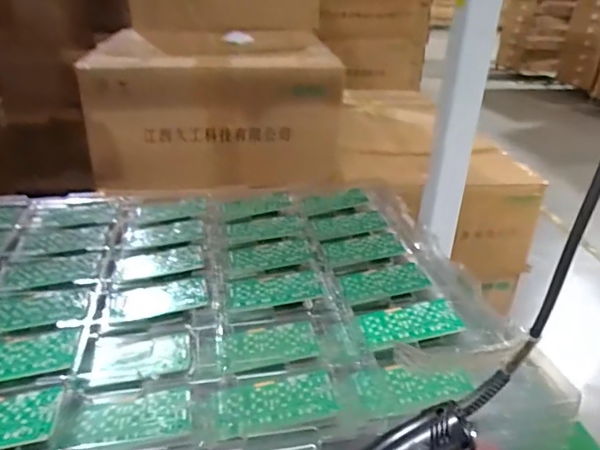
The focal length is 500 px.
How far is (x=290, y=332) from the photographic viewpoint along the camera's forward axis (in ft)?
1.555

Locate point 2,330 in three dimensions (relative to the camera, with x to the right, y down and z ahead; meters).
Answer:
(-0.267, 0.094, 0.451)

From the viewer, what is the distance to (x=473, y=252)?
1344mm

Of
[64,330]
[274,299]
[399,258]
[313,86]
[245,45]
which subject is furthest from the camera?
[245,45]

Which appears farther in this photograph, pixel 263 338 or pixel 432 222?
pixel 432 222

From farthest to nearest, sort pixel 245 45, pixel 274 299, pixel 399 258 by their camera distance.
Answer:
pixel 245 45 > pixel 399 258 > pixel 274 299

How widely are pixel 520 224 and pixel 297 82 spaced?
0.729 metres

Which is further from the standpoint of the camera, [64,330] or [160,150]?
[160,150]

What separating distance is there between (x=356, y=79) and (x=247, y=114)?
51.74 inches

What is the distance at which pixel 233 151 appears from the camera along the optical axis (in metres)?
1.111

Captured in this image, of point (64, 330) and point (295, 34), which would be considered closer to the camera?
point (64, 330)

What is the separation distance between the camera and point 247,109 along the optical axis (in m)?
1.049

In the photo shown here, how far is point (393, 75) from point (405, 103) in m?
0.371

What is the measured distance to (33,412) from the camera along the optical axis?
0.361m

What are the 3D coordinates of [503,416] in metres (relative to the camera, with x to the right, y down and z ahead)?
(0.160, 0.151, 0.396)

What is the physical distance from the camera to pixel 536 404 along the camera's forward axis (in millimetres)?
395

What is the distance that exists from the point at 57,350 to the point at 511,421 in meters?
0.373

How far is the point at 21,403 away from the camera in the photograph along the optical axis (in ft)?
1.208

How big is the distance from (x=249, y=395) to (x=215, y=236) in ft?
0.807

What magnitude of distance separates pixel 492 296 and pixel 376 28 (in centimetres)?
129.7

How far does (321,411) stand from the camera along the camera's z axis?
391mm

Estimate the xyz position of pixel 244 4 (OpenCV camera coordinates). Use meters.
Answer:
(-0.151, -0.598, 1.360)

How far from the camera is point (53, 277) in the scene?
52.8cm
